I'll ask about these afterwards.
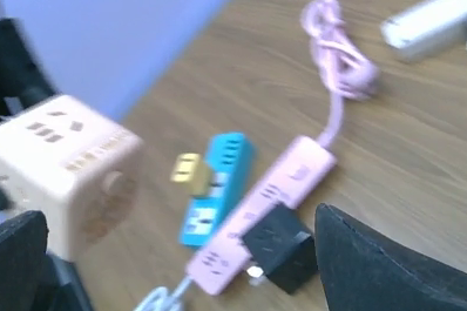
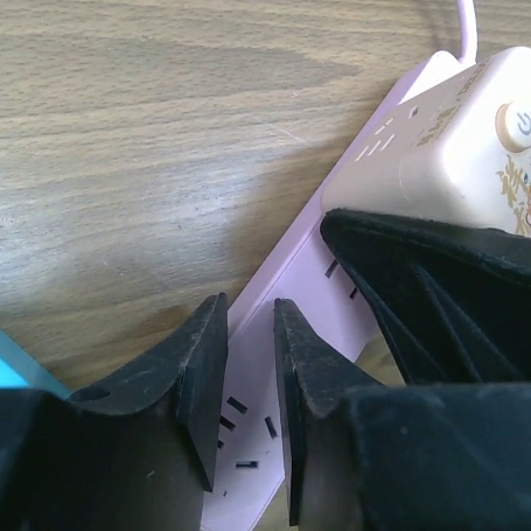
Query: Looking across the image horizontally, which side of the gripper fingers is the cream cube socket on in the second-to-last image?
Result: Left
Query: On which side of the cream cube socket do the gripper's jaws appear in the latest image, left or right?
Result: Left
